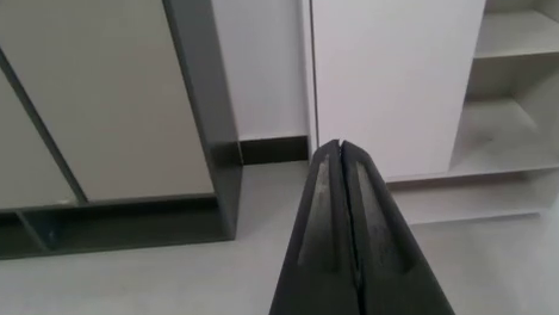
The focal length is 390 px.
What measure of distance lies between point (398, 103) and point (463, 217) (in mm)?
319

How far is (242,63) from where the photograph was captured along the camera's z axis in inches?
31.62

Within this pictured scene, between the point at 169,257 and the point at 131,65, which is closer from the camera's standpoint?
the point at 131,65

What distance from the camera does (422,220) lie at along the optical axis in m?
0.750

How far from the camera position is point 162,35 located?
51.7 cm

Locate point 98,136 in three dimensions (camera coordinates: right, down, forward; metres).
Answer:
(-0.273, -0.031, 0.607)

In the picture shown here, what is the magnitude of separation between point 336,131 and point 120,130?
327mm

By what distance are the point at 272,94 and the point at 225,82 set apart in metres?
0.103

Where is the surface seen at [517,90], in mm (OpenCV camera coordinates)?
(495, -140, 775)

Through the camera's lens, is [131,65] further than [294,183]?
No

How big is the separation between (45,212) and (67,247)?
7.7 cm

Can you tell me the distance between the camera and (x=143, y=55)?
0.532m

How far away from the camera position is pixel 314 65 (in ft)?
1.803

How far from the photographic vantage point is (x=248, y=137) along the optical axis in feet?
2.975

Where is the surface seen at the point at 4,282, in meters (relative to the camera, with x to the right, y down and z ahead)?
(-0.510, 0.232, 0.744)

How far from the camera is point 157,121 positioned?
0.593m

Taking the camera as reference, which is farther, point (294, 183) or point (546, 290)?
point (294, 183)

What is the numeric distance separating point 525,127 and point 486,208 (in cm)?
17.7

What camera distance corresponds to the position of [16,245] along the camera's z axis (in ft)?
2.542

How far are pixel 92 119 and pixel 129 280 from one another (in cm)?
30.8

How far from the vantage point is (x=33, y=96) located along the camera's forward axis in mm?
568
